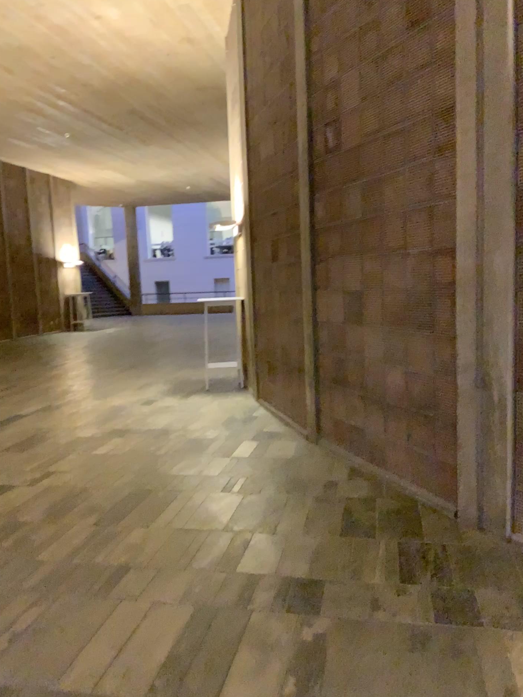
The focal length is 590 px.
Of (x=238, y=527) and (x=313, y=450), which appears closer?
(x=238, y=527)

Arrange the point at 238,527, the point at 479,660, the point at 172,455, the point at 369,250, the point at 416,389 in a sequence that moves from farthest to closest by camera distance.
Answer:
the point at 172,455
the point at 369,250
the point at 416,389
the point at 238,527
the point at 479,660

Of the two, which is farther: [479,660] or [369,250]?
[369,250]

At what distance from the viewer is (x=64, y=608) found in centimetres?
264

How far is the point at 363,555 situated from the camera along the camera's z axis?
3.01m

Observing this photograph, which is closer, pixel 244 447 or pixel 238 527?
pixel 238 527

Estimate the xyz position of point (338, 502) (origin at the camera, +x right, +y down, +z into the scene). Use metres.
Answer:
(0.49, 0.97, 3.72)

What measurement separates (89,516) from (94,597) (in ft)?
3.20

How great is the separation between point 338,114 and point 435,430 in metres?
2.41

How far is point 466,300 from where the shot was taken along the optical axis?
3166mm

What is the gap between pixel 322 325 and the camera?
16.2 feet

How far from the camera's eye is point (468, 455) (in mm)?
3261

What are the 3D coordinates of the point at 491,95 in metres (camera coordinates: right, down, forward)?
(1.14, -1.26, 2.93)

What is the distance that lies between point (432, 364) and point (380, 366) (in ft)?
1.94

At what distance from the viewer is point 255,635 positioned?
93.5 inches

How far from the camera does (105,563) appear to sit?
119 inches

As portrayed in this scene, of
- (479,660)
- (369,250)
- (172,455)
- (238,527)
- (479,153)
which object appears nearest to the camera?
(479,660)

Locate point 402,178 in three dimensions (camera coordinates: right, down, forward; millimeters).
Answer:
(880, -1061, 3680)

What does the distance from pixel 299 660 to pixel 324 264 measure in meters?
3.18

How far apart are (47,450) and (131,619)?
2775 millimetres

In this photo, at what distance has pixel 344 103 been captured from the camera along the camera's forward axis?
4.26 meters

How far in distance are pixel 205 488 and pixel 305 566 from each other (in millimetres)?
1269

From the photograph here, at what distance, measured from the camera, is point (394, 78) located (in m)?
3.67
